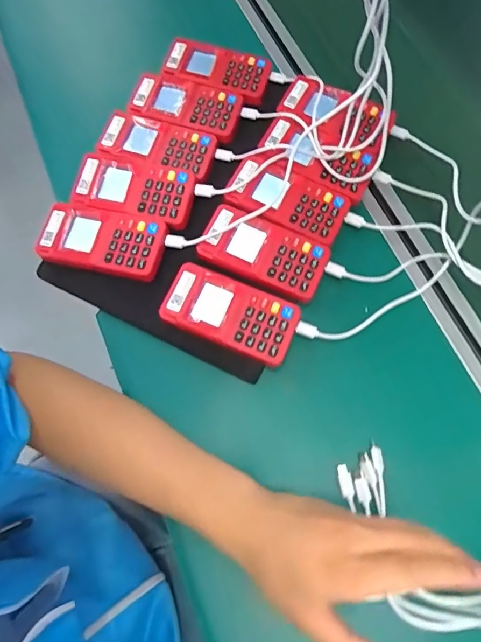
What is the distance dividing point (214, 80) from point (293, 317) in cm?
28.8

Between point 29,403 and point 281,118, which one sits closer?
point 29,403

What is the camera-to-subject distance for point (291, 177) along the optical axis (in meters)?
0.420

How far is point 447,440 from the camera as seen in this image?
0.427 meters

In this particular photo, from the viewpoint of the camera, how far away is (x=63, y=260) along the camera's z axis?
39.8cm

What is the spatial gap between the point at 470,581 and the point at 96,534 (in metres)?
0.348

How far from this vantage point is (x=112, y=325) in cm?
40.9

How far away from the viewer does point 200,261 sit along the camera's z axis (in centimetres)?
40.2

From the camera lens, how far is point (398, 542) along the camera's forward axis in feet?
0.870

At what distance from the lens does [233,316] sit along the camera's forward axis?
1.243ft

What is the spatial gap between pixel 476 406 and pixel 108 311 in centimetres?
37.1

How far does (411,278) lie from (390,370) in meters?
0.096

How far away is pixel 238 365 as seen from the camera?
38.9 centimetres

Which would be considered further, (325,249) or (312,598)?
(325,249)

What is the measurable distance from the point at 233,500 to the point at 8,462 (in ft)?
0.552

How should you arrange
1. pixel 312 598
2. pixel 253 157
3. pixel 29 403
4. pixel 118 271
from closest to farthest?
pixel 312 598 < pixel 29 403 < pixel 118 271 < pixel 253 157

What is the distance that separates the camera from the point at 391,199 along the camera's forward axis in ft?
1.458

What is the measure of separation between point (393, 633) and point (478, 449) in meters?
0.245

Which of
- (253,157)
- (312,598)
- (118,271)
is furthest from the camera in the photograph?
(253,157)

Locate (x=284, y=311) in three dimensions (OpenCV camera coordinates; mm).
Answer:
(40, -9, 383)

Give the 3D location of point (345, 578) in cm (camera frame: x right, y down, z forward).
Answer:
(6.5, 15.8, 25.7)

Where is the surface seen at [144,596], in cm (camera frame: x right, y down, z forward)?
(-9.4, 27.0, 40.9)

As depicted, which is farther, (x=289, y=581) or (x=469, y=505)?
(x=469, y=505)
